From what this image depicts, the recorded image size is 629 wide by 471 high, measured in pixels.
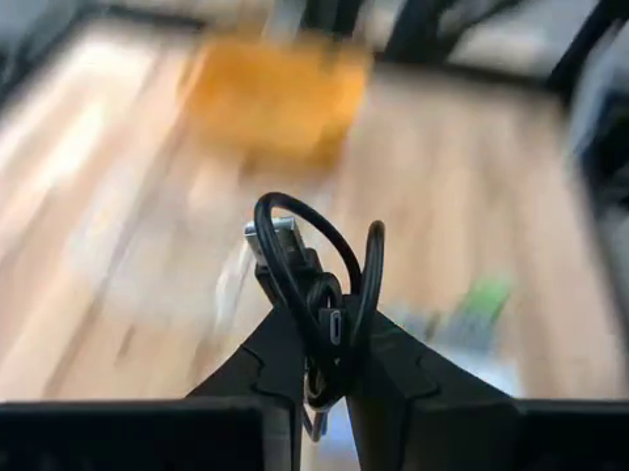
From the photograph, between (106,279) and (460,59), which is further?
(460,59)

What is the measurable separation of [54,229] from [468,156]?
48.9 centimetres

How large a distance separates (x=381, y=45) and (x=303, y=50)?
17.3 cm

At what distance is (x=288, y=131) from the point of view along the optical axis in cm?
53.4

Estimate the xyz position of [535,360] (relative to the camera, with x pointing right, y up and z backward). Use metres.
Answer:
(0.198, -0.113, -0.395)

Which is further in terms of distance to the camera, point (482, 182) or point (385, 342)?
point (482, 182)

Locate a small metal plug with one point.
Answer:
(286,240)

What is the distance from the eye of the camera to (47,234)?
0.41 metres

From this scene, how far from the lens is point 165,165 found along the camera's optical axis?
1.573 ft

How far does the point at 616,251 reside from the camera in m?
0.49

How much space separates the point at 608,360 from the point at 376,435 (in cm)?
42.5

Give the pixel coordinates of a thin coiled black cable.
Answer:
(312, 255)

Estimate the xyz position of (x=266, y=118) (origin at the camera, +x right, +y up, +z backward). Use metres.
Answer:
(-0.062, 0.150, -0.543)

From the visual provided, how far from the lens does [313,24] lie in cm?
60.2

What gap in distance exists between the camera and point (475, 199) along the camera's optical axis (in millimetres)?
507

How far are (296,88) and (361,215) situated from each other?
0.21 m

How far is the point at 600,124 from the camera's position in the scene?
66.7 cm

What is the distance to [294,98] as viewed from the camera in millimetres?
571
